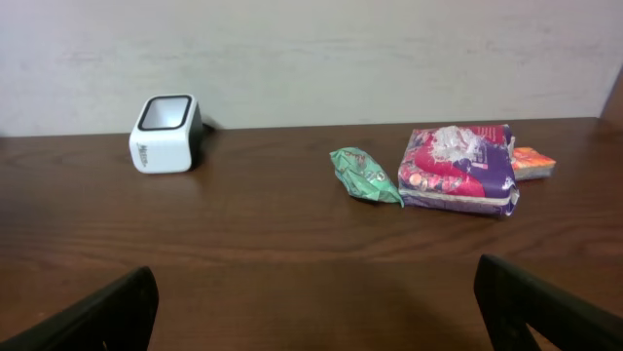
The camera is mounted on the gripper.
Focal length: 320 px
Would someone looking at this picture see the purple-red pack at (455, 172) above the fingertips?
Yes.
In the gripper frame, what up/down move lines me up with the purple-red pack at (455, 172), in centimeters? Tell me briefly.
Go 7.5 cm down.
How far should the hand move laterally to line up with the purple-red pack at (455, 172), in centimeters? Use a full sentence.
The arm's lateral step to align the jaws with the purple-red pack at (455, 172) is 16.4 cm right.
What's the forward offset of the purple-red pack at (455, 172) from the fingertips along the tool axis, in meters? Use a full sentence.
Along the gripper's pointing direction, the purple-red pack at (455, 172) lies ahead of the fingertips by 0.256 m.
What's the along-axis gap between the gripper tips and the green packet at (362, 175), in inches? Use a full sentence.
The axial distance from the jaws to the green packet at (362, 175) is 11.3 in.
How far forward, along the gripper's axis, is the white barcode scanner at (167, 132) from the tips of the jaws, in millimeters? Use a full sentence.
The approach depth from the fingertips to the white barcode scanner at (167, 132) is about 365 mm.
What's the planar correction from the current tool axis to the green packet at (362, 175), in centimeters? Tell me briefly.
The gripper should go 6.5 cm right and 9.4 cm down.
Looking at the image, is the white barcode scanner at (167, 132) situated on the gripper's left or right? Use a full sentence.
Horizontally, the white barcode scanner at (167, 132) is offset from the gripper to the left.
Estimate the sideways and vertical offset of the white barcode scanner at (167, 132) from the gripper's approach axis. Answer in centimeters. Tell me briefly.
Move 20.5 cm left and 6.2 cm down.
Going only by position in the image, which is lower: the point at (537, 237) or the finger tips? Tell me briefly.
The finger tips are lower in the image.
